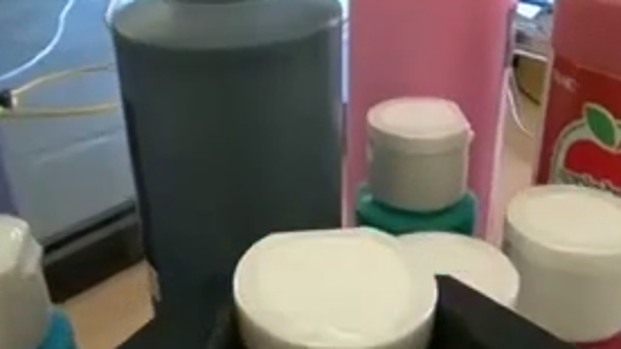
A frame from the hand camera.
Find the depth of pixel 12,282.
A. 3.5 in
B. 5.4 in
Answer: B. 5.4 in
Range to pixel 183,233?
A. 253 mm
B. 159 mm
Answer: B. 159 mm
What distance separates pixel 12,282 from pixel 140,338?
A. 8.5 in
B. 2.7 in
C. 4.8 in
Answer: B. 2.7 in
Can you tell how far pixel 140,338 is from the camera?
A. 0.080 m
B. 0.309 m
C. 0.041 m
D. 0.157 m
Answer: A. 0.080 m
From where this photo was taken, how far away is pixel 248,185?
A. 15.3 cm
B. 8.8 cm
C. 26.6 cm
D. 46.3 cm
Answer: A. 15.3 cm
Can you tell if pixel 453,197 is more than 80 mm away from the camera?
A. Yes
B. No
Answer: A. Yes
